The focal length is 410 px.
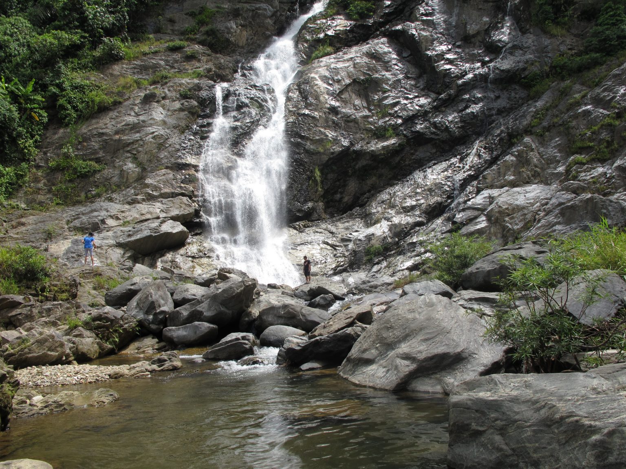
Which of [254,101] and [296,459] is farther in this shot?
[254,101]

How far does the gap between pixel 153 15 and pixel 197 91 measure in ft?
39.6

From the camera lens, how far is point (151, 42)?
30.6m

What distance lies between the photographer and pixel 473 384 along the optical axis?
377cm

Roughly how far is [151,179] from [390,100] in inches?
547

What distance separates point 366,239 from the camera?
63.1 ft

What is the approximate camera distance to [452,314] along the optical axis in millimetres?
6480

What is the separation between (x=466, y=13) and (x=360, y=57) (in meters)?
7.13

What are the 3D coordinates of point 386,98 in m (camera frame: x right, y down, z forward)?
(4.24, -7.87, 23.84)

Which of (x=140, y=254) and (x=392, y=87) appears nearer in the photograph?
(x=140, y=254)

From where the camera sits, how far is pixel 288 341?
8906 millimetres

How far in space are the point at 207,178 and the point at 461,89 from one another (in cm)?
1461

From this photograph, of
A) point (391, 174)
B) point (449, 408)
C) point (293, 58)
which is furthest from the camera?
point (293, 58)

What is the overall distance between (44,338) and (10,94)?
21.0 m

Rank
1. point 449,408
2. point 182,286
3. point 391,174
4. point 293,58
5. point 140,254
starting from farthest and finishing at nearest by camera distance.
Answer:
point 293,58 > point 391,174 > point 140,254 > point 182,286 > point 449,408

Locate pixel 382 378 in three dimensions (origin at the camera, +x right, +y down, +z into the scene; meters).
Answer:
(1.04, 2.15, 6.14)

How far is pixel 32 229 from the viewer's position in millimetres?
18062

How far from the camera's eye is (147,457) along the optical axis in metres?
4.22

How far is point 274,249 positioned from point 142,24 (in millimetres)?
23260

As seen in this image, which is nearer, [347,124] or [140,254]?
[140,254]

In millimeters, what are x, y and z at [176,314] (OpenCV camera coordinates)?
(-3883, 2269, 11727)

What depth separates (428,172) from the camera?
2098cm

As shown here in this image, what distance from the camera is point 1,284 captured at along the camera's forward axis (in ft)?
40.9
